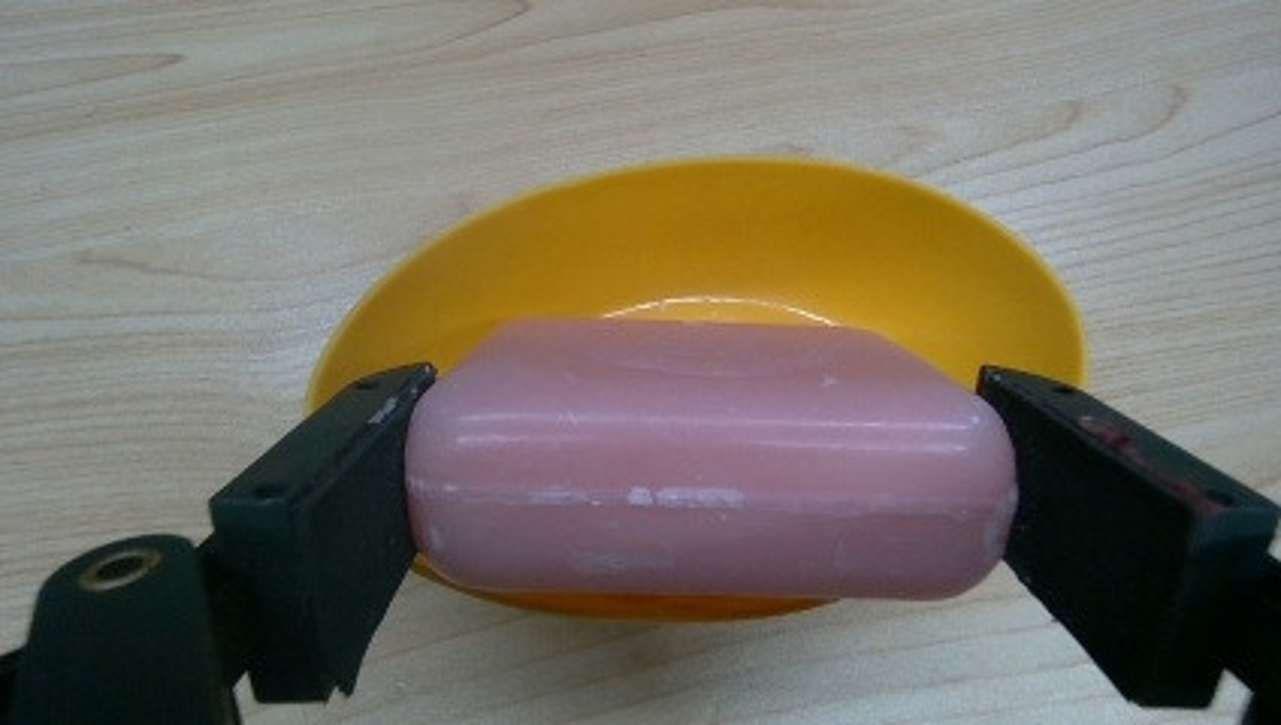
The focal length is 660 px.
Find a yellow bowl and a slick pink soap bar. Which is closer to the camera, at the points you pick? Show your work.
Yellow bowl: at (750, 240), depth ≈ 12.8 cm
Slick pink soap bar: at (648, 457), depth ≈ 7.3 cm
Compare the depths: 7.3 < 12.8
Closer to the camera: slick pink soap bar
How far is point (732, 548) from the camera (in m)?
0.073
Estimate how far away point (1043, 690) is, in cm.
14.6
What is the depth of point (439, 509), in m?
0.075
